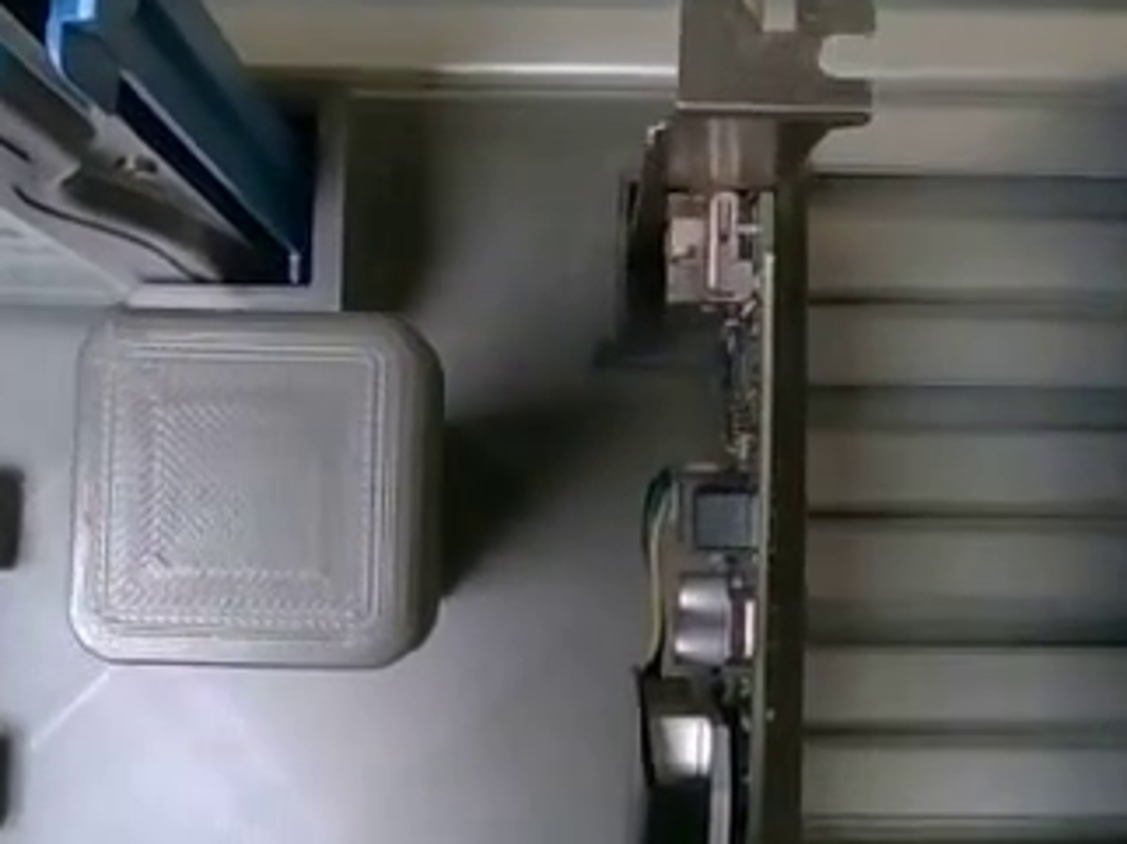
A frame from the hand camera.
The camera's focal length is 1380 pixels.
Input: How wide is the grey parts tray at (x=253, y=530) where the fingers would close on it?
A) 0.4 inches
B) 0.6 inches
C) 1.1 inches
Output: C
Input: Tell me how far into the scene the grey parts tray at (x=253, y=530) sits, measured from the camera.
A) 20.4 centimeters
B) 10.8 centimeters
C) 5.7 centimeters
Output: B
